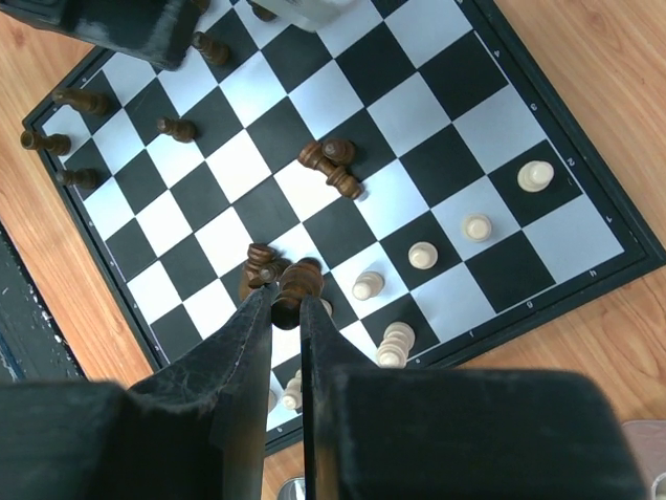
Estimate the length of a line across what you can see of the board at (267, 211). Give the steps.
Real span: about 31.5 cm
Edge pixels: (111, 288), (544, 76)
Span in pixels = sqrt((544 - 111)^2 + (288 - 76)^2) = 482 px
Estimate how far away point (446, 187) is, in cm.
25.7
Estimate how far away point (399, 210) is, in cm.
26.7
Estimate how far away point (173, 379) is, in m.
0.078
